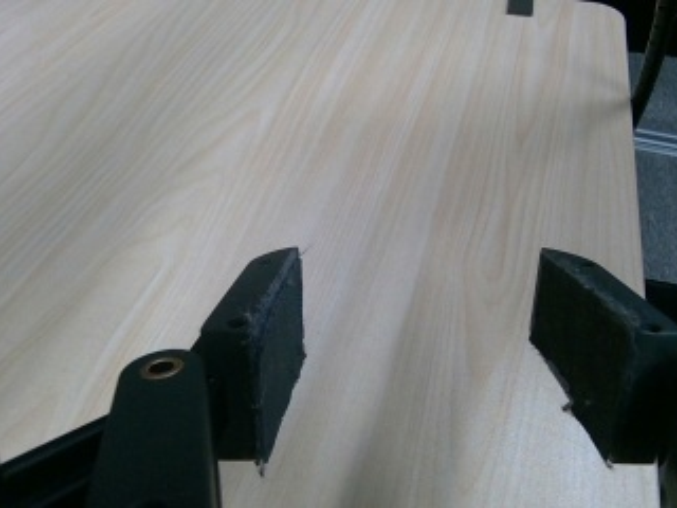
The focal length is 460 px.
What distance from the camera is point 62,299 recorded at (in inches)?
8.96

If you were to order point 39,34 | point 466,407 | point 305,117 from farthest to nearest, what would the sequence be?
point 39,34 > point 305,117 > point 466,407

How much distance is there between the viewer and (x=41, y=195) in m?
0.270

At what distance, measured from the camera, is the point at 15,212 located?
0.865 feet

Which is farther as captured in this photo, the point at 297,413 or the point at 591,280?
the point at 297,413

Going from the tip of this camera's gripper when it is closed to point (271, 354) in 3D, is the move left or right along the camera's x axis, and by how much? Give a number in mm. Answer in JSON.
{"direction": "left", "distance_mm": 31}

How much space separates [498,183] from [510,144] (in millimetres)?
35

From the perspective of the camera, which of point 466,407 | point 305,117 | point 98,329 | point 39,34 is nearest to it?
point 466,407

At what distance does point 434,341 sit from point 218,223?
0.129 meters

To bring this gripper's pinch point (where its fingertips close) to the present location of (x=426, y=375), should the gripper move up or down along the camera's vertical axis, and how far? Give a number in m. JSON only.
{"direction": "down", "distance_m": 0.044}

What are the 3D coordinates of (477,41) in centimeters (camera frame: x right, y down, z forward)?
(10.6, -16.3, 34.3)

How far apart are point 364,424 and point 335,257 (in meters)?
0.084

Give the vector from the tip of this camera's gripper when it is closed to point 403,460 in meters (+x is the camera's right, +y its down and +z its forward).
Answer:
(0.005, 0.071, 0.060)

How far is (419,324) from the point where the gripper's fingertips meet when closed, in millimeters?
99

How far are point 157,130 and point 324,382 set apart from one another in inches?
7.88

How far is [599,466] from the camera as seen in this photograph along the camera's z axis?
6.46 inches

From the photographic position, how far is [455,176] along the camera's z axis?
0.853 ft

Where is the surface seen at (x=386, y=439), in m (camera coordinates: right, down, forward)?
(0.019, 0.072, 0.178)

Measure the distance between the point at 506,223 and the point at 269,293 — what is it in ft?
0.607

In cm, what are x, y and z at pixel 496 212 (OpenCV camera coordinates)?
(8.5, -2.2, 24.2)

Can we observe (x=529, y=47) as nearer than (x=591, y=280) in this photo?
No

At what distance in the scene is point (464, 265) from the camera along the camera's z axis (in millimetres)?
223

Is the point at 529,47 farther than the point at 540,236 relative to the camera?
Yes

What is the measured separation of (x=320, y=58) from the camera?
0.340 metres

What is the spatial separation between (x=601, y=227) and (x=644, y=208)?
1082 mm

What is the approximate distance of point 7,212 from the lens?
264 mm

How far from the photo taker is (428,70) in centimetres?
32.4
